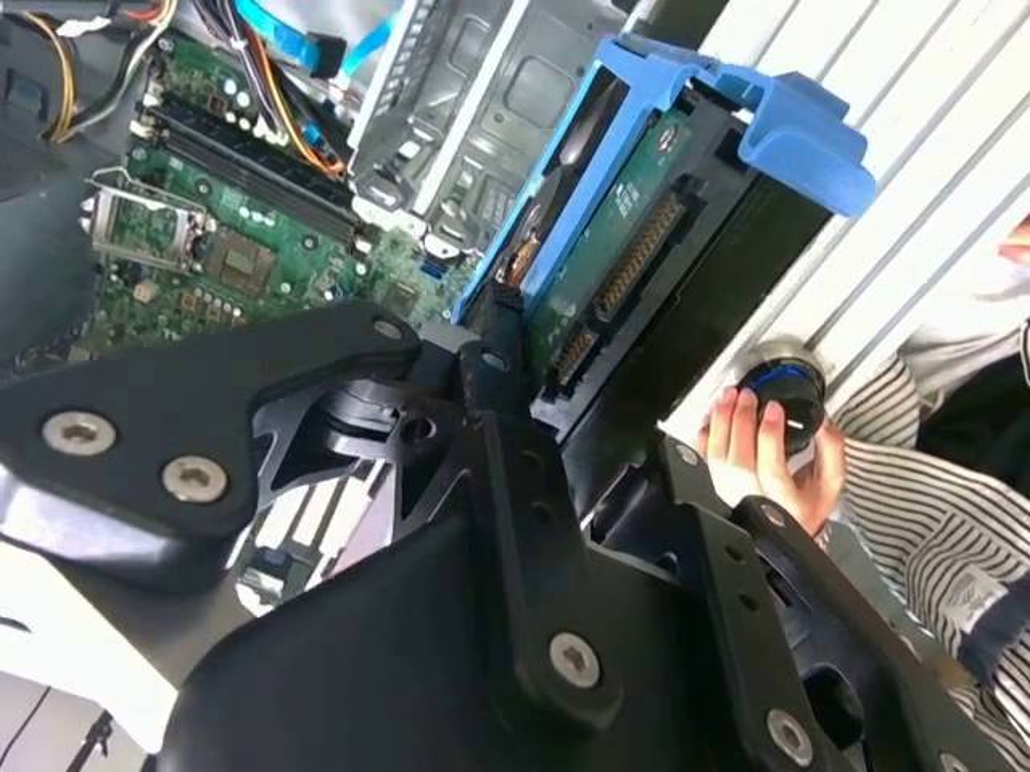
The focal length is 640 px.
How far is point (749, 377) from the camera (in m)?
0.467
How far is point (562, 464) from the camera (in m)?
0.093
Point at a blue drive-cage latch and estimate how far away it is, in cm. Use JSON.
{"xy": [799, 140], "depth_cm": 9.6}
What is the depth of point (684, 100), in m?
0.118
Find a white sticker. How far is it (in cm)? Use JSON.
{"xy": [974, 591], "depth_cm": 61.4}
